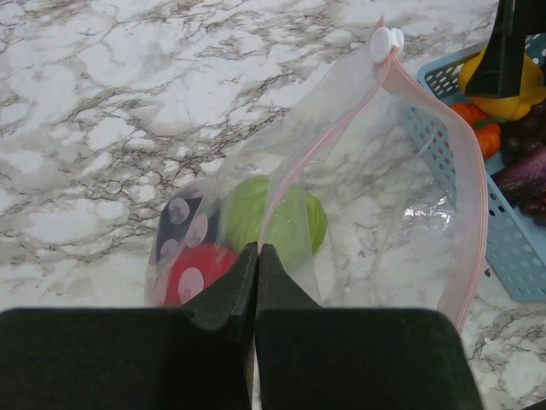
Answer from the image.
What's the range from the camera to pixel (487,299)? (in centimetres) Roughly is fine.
about 39 cm

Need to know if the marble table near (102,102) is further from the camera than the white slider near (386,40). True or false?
true

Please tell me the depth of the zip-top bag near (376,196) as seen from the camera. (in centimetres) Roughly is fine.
about 42 cm

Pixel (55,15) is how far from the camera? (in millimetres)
about 472 mm

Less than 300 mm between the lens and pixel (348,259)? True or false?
false

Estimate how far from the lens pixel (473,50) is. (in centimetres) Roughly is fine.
about 38 cm

